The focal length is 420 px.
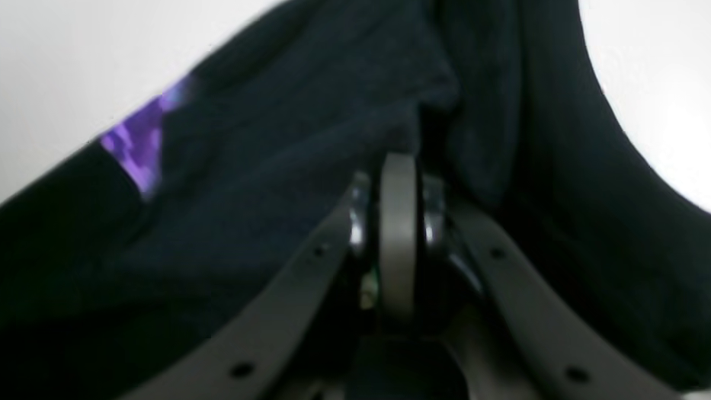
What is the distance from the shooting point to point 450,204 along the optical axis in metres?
0.098

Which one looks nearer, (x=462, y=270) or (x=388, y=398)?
(x=462, y=270)

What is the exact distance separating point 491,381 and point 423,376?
10.2cm

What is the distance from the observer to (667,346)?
0.118m

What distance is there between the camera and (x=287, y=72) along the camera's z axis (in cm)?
20.1

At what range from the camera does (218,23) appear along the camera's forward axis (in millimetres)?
249

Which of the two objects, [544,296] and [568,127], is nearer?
[544,296]

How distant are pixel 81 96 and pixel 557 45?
12.91 inches

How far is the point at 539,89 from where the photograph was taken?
0.140 m

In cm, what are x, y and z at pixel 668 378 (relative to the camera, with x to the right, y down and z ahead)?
(9.8, 5.6, 11.7)

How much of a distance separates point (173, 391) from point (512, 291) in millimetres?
54

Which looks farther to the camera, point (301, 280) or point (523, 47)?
point (523, 47)

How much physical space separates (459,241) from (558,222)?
68mm

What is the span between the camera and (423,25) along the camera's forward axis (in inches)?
6.40

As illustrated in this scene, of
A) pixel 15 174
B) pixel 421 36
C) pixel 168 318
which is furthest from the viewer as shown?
pixel 15 174

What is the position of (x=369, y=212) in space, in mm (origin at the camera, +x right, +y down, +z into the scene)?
(4, 3, 99)

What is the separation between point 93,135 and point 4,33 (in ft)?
0.609

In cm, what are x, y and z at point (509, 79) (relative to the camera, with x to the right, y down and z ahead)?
(5.4, -4.2, 14.4)

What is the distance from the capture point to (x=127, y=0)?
0.298m

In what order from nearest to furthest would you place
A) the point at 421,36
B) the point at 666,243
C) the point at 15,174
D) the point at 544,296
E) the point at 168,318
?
the point at 544,296 < the point at 666,243 < the point at 421,36 < the point at 168,318 < the point at 15,174

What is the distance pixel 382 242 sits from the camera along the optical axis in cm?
9.4

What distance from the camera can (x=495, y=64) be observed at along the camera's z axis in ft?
0.483
